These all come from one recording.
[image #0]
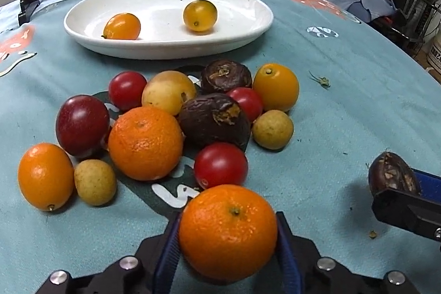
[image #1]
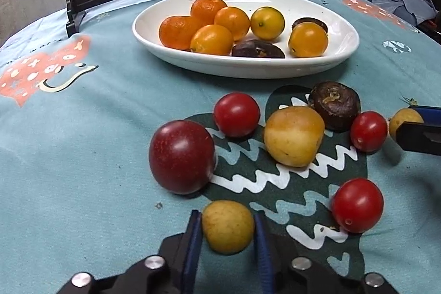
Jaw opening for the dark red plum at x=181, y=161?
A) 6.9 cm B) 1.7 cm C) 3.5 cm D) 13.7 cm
C
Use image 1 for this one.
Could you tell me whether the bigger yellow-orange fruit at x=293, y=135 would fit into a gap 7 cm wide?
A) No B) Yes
B
